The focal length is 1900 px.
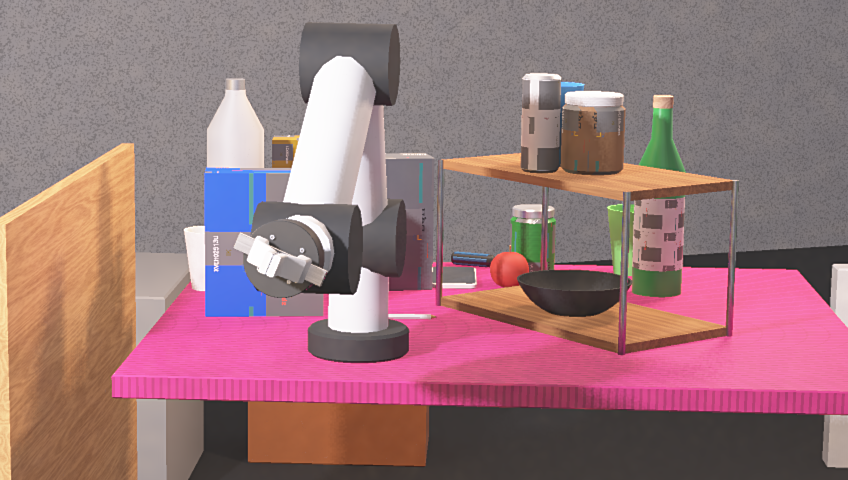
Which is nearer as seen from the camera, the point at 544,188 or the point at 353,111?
the point at 353,111

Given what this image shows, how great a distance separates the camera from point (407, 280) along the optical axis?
288.7 centimetres

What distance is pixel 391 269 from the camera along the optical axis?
2.413m

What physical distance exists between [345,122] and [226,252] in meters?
0.515

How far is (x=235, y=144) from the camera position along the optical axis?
2.894 m

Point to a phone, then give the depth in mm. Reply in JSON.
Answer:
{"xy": [457, 278], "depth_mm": 2951}

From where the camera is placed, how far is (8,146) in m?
5.917

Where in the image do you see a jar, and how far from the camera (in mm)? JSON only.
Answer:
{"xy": [593, 133], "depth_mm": 2590}

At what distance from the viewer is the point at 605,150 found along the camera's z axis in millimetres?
2595

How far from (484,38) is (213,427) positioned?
7.866ft

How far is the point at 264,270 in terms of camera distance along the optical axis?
6.263 ft

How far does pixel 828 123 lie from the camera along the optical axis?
7095mm

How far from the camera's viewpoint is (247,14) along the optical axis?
615.0 cm

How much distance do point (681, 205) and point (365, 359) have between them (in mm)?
678

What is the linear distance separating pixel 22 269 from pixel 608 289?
79.5 cm

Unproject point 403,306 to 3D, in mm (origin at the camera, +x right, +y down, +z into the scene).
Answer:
(-30, 97, 2772)

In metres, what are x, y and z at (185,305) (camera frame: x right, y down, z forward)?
(-0.346, 0.095, 2.755)

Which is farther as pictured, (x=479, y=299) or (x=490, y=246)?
(x=490, y=246)
